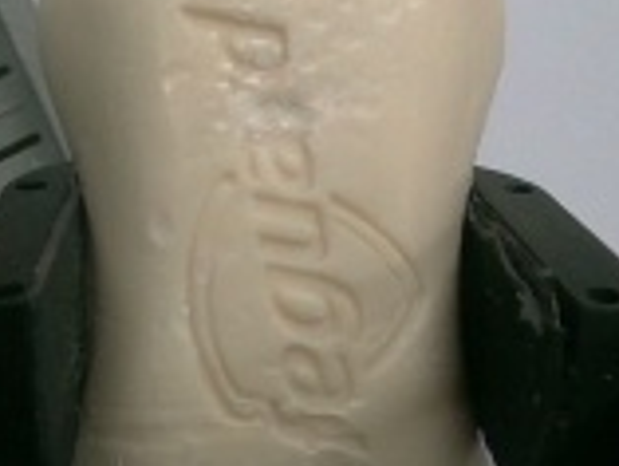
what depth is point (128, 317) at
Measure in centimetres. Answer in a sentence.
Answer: It's roughly 7.9cm from the lens.
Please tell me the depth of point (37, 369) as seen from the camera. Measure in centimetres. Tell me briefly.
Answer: Estimated at 7.1cm.
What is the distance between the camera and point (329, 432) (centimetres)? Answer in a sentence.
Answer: Point (329, 432) sits about 7.8cm away.
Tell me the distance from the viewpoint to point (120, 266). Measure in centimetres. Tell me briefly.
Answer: Around 8.0cm.
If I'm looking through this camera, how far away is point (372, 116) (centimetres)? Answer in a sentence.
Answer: That's 7.9cm.
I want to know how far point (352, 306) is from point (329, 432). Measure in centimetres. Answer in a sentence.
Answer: It's about 1.2cm.
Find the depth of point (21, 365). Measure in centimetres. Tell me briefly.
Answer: Maybe 7.0cm.
